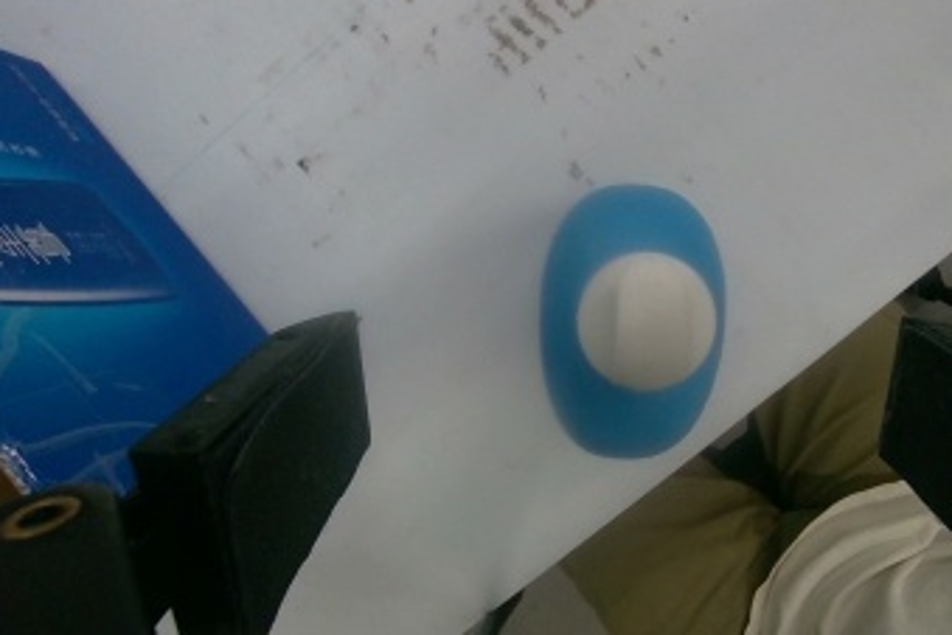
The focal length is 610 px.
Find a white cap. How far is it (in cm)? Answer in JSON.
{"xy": [647, 307], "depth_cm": 13.5}
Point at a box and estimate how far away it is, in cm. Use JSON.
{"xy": [108, 321], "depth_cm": 23.5}
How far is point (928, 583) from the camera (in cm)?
39.8
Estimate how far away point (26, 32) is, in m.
0.318
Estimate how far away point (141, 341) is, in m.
0.244
